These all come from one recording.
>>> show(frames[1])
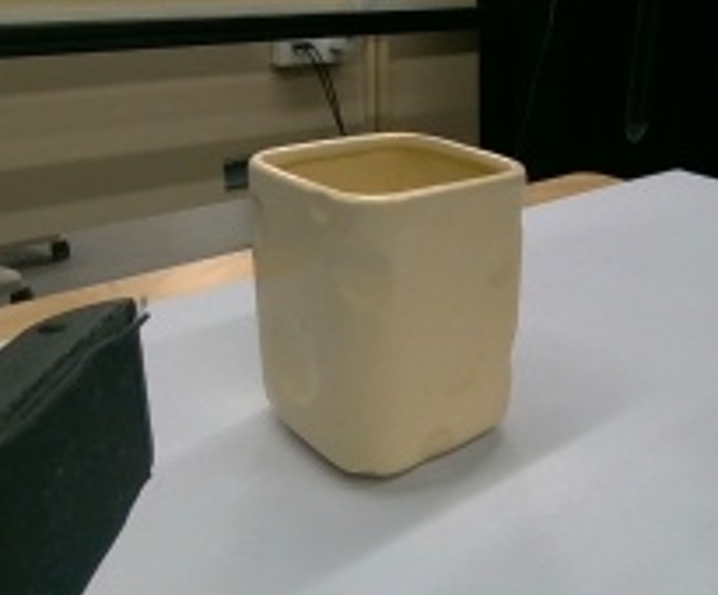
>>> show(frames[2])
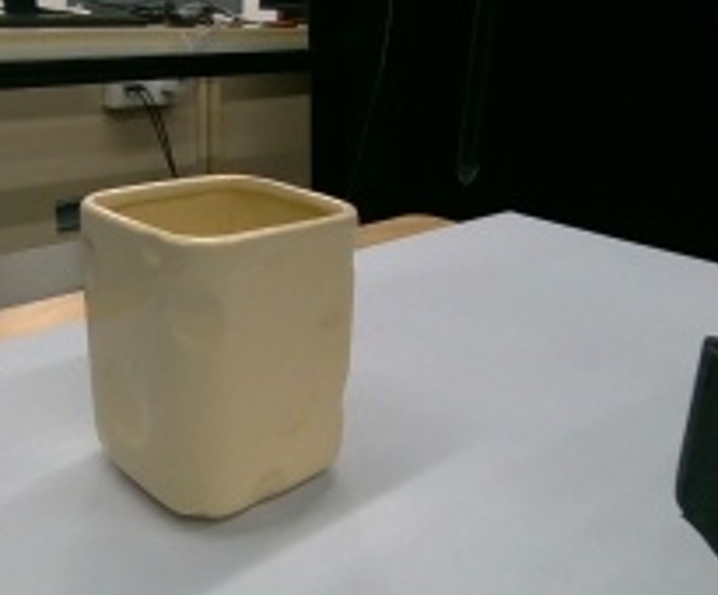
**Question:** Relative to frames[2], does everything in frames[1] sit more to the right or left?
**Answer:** Right

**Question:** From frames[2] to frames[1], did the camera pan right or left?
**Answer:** Left

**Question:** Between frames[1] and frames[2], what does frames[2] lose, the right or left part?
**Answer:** Left

